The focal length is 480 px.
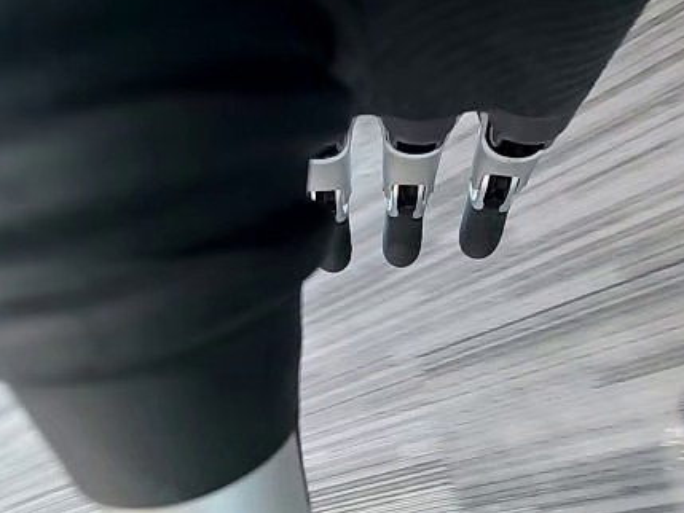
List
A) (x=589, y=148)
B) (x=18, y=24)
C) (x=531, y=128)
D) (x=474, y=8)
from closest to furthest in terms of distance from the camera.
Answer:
1. (x=18, y=24)
2. (x=474, y=8)
3. (x=531, y=128)
4. (x=589, y=148)

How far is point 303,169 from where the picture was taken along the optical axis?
0.062 meters

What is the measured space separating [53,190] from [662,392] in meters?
0.607

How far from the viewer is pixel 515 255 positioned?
61.4 centimetres

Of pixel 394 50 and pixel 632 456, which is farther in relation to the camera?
pixel 632 456

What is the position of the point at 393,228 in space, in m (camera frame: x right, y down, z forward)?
(0.020, -0.010, 0.182)

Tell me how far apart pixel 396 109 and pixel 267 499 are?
0.068m

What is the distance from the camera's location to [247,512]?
6.2cm

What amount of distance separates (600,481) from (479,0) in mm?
609

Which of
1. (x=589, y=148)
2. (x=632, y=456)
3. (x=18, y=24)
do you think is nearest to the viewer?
(x=18, y=24)

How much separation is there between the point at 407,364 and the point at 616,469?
11.48 inches

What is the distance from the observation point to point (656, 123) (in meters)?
0.542

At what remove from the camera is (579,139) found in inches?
23.18

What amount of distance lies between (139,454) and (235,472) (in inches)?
0.45

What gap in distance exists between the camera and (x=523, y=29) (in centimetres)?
7.3

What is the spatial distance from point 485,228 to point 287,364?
0.128 m

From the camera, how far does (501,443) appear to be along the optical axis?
59.3 cm

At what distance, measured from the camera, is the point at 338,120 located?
0.219 ft

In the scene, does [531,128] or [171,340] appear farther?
[531,128]

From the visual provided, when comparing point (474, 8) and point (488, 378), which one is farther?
point (488, 378)

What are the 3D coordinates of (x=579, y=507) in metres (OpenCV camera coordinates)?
(0.280, 0.296, 0.530)

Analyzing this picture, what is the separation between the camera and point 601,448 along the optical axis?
52.4 cm

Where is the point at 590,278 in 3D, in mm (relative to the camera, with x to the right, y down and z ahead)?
(296, 26, 556)
